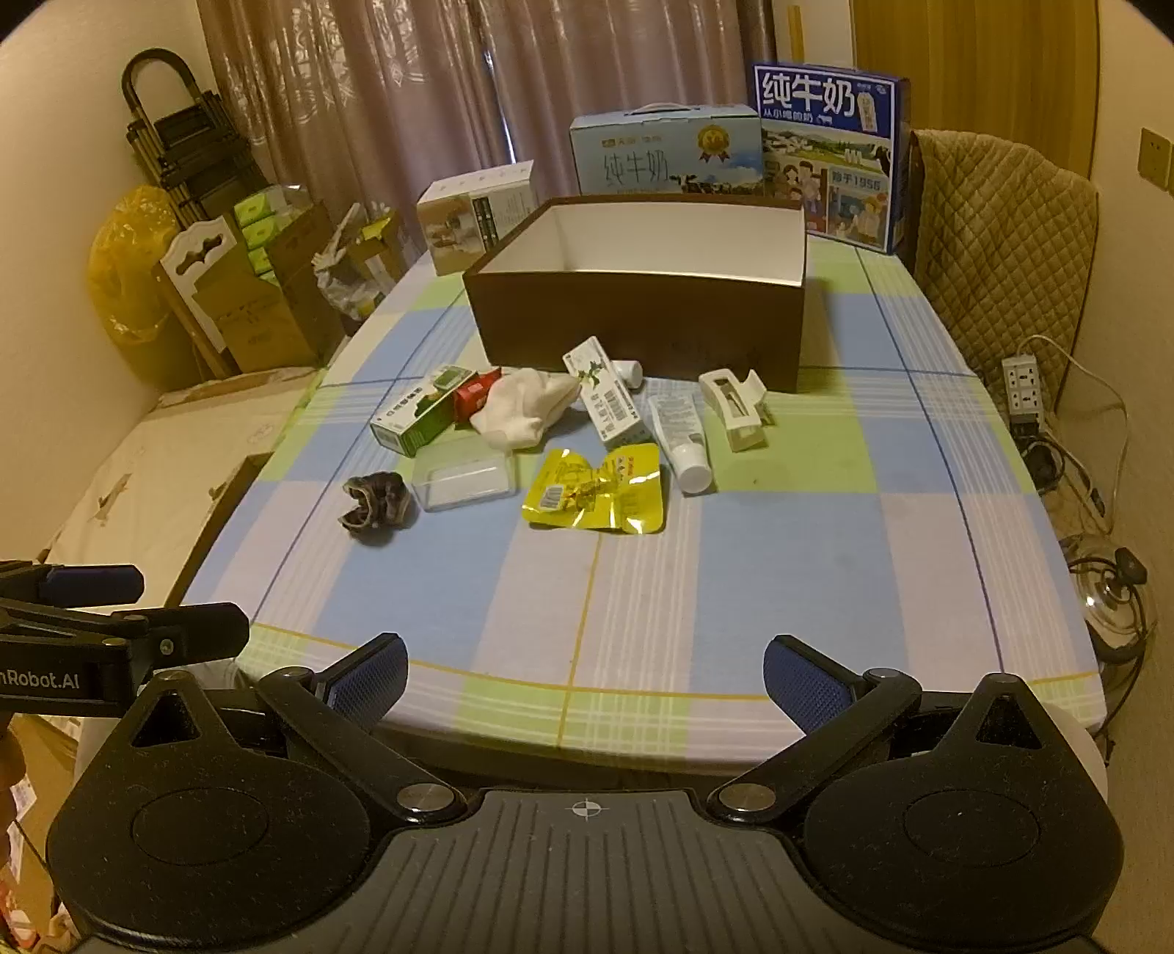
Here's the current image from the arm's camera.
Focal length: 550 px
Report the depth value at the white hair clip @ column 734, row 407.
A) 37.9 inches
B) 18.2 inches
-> B
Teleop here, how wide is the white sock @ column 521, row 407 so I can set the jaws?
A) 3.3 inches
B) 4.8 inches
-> A
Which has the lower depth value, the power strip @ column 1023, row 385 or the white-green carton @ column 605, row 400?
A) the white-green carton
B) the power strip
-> A
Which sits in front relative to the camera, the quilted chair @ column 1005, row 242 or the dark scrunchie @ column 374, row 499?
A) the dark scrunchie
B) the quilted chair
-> A
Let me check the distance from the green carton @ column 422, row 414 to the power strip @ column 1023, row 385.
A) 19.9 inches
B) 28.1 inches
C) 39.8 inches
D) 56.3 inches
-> C
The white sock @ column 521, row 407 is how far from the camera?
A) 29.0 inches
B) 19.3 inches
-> B
